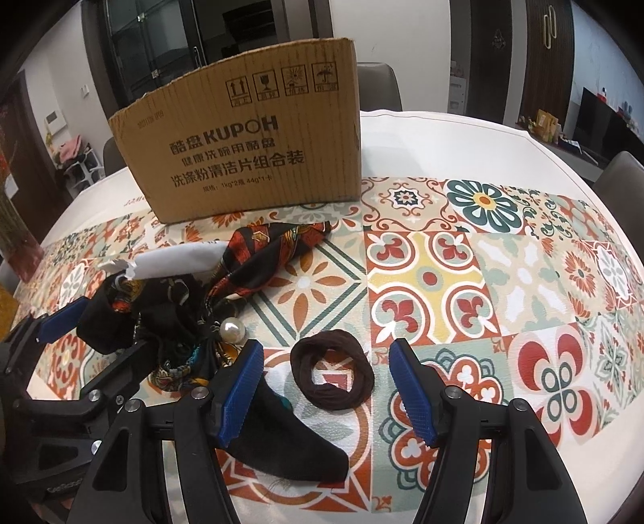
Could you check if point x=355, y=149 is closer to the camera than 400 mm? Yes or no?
yes
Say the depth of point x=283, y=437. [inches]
approximately 4.1 in
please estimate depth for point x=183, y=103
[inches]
approximately 5.3 in
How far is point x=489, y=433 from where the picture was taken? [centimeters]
approximately 5.9 cm
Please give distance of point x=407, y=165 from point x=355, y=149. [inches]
approximately 4.7 in
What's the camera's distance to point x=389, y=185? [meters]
approximately 0.240 m
